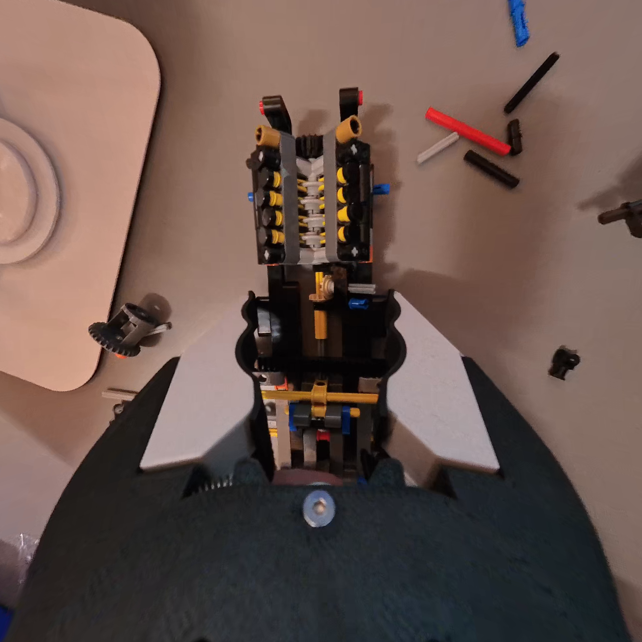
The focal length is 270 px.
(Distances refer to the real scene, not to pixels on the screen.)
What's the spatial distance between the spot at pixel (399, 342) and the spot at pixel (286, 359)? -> 0.065 meters
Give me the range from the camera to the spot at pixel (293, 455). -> 0.159 meters
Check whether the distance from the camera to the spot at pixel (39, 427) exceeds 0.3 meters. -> no
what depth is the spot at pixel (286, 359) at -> 0.140 meters
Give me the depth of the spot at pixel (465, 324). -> 0.156 meters
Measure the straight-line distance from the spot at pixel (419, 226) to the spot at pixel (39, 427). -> 0.288 meters
